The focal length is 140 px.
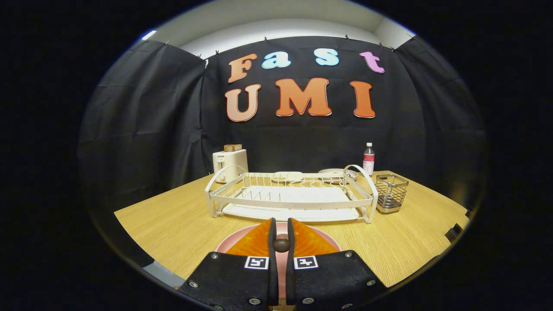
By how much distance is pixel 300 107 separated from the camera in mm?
796

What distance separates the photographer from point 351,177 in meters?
0.61

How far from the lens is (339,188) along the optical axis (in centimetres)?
47.7

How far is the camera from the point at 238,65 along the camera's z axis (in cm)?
82.3

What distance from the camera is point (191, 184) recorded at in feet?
1.86

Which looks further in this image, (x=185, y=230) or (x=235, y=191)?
(x=235, y=191)

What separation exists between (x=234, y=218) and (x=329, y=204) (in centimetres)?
22.4

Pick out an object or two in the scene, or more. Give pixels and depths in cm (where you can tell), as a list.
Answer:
- dish rack (289, 196): 43.0 cm
- basket (390, 192)

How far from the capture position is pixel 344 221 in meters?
0.27

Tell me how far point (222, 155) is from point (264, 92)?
567 millimetres

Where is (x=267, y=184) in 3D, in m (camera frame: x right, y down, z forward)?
(-0.053, 0.107, 0.555)

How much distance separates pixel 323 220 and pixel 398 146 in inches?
33.48

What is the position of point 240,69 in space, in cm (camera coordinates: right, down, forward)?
(-30.1, -79.7, 82.7)

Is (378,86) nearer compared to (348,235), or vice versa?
(348,235)

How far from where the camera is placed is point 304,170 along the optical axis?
85.3cm

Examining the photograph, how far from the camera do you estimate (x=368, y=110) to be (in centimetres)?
70.8

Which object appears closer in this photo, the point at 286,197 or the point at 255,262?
the point at 255,262

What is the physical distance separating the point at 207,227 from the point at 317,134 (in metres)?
0.76
